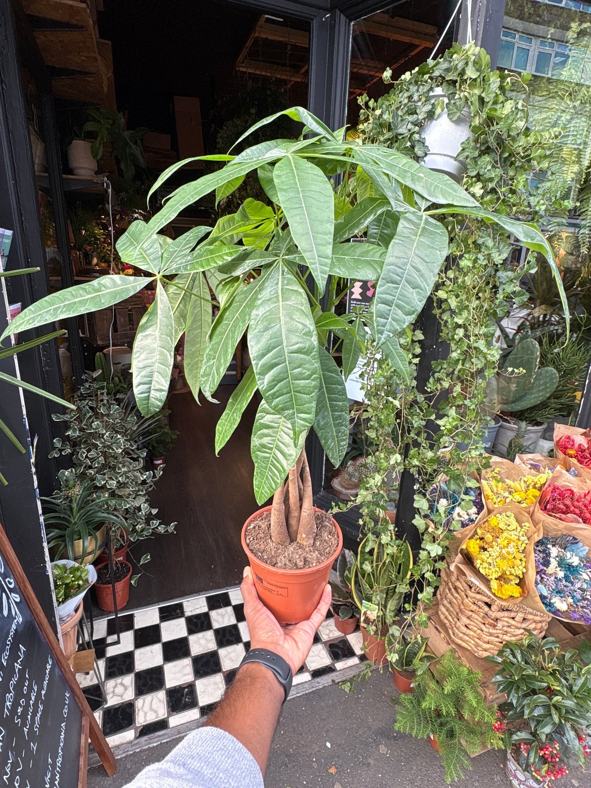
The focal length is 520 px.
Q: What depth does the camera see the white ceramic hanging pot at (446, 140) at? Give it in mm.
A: 1084 mm
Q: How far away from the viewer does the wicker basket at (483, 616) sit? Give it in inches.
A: 52.4 in
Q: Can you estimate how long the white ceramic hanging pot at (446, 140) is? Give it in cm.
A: 18.8 cm
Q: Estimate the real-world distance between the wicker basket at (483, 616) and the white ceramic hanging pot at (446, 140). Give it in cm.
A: 113.8 cm
